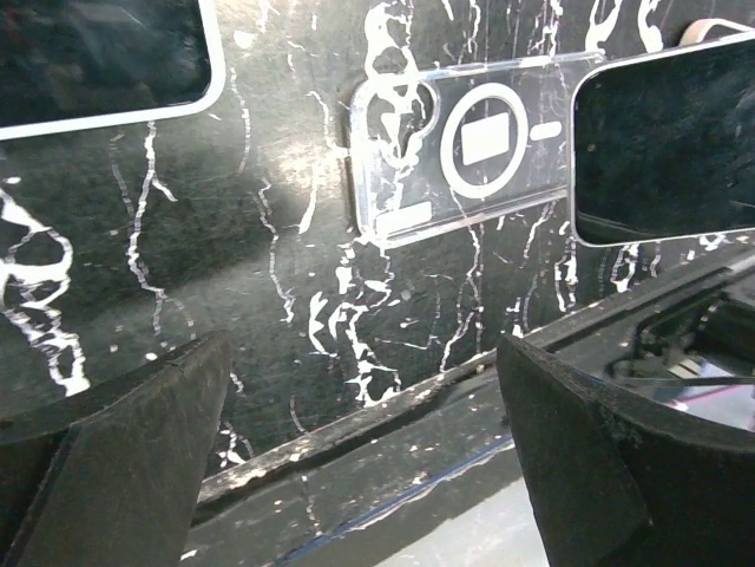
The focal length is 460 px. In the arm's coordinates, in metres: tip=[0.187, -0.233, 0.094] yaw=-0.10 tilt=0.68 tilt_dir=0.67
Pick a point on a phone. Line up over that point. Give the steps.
Phone: pixel (664, 121)
Going straight down, the gripper lands at: (279, 267)
Gap right in the image ~ 0.117 m
Gap up in the image ~ 0.065 m
Image right, in the arm's axes = (cos(yaw), sin(yaw)) = (cos(-0.10), sin(-0.10)) = (0.995, -0.100)
Image up, in the arm's axes = (-sin(yaw), cos(yaw)) = (0.100, 0.995)
Move = gap right * image right + gap up * image up = 0.117 * (0.995, -0.100) + 0.065 * (0.100, 0.995) = (0.123, 0.053) m
Goal = tip + move = (0.187, -0.233) + (0.123, 0.053) = (0.310, -0.180) m
Distance to move = sqrt(0.123**2 + 0.053**2) = 0.134 m
Lined up before moving (within 0.02 m)? 0.134 >= 0.02, so no
